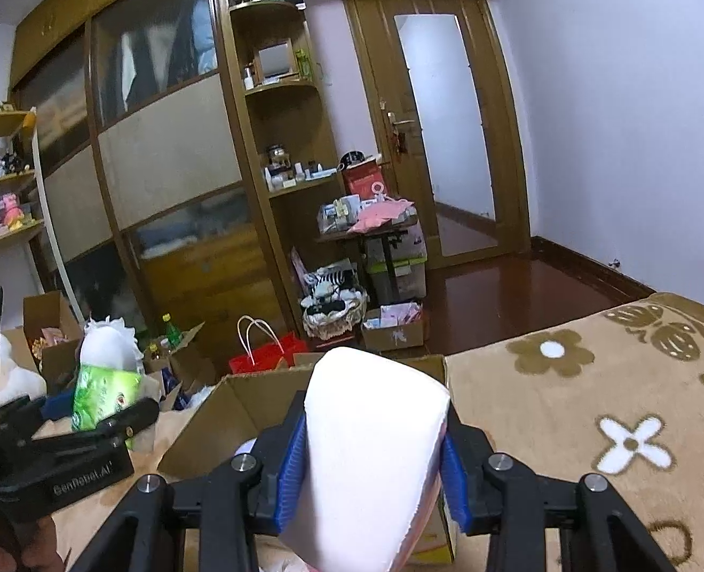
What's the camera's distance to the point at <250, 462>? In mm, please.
Roughly 71 millimeters.
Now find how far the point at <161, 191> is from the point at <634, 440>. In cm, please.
Roughly 153.8 centimeters.
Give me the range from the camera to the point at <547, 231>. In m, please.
Roughly 1.834 meters.
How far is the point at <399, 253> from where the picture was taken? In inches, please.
Roughly 59.5 inches.
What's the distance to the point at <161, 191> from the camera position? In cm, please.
Roughly 116.9 centimeters.
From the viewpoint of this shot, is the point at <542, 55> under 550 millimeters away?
Nope.
